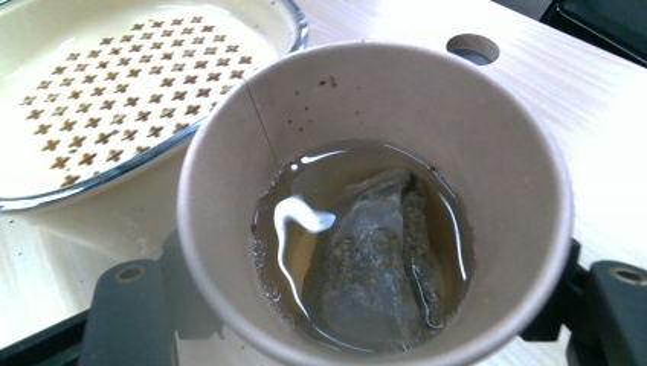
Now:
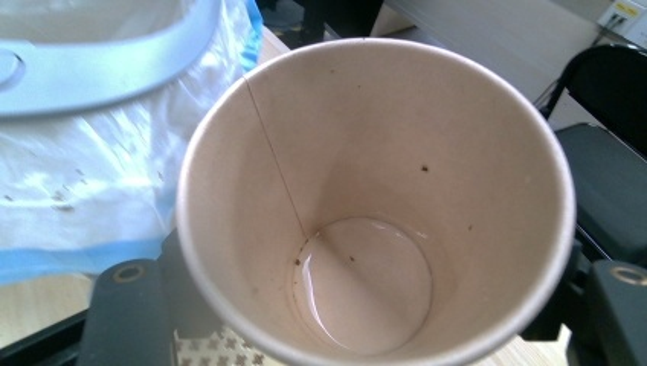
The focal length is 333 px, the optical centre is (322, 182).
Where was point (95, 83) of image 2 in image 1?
out of view
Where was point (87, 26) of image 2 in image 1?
out of view
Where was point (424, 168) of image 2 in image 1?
moved
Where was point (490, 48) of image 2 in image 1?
out of view
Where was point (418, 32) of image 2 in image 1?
out of view
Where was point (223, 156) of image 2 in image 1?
moved
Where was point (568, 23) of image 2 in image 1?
out of view
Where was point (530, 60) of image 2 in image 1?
out of view
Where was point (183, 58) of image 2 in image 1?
out of view
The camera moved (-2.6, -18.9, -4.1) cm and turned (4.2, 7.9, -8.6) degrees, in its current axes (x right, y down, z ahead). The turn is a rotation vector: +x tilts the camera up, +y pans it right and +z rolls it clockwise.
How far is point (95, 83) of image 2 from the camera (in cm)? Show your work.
Same point in image 1: out of view, so can't triangulate
Estimated depth ≈ 14.1 cm
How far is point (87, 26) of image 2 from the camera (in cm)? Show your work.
Same point in image 1: out of view, so can't triangulate
Estimated depth ≈ 27.0 cm
